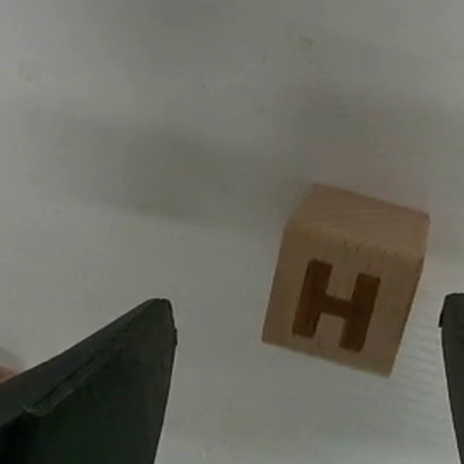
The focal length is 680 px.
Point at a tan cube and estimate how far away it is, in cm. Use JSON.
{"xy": [352, 253], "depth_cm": 13.6}
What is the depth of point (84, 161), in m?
0.176
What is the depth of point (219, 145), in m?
0.168
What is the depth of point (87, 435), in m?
0.097
